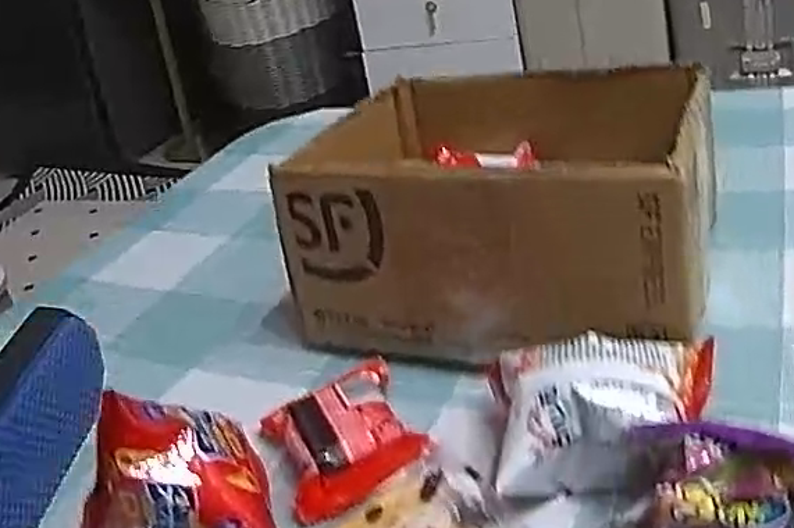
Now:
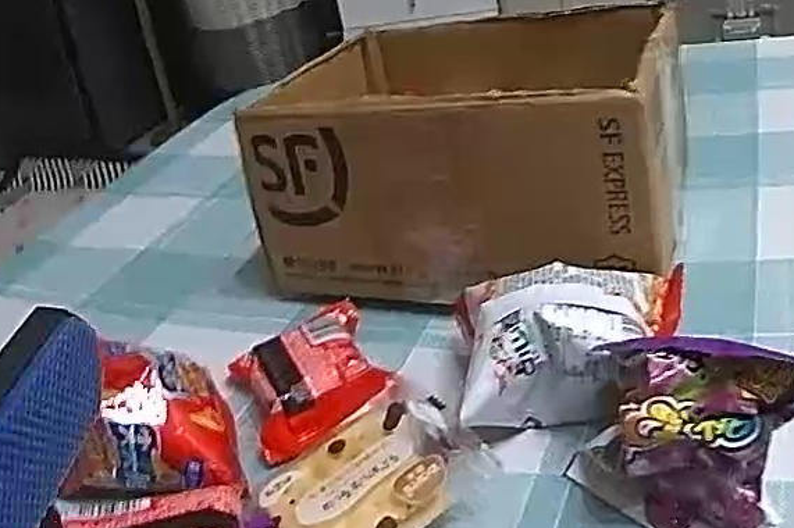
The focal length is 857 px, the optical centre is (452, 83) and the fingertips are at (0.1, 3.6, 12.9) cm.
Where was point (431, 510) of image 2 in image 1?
out of view
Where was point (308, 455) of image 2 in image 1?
[344, 518]
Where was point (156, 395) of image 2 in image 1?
[194, 458]
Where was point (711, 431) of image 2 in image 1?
[743, 516]
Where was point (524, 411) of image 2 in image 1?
[557, 480]
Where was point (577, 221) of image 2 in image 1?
[612, 292]
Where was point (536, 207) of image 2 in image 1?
[571, 277]
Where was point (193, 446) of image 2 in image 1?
[231, 507]
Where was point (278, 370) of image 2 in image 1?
[313, 429]
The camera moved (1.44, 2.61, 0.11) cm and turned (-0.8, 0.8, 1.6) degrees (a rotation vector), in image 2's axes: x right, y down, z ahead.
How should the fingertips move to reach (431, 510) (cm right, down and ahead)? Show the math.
In image 1: out of view, so can't triangulate
Depth by eye ~ 28.0 cm
Right of the camera ~ -0.8 cm
Down from the camera ~ 15.3 cm
From the fingertips = (right, down, depth) - fingertips = (-0.8, 15.3, 28.0) - (0.1, 3.6, 12.9) = (-0.9, 11.7, 15.1) cm
If I closed now, would that point be between the fingertips? no
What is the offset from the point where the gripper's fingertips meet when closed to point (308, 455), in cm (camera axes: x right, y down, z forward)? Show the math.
In image 1: (344, 518)
Lens distortion: too large to triangulate
Depth by eye ~ 31.8 cm
Right of the camera ~ -5.8 cm
Down from the camera ~ 14.9 cm
From the fingertips = (right, down, depth) - fingertips = (-5.8, 14.9, 31.8) - (0.1, 3.6, 12.9) = (-5.9, 11.3, 18.9) cm
If I closed now, would that point be between the fingertips? no
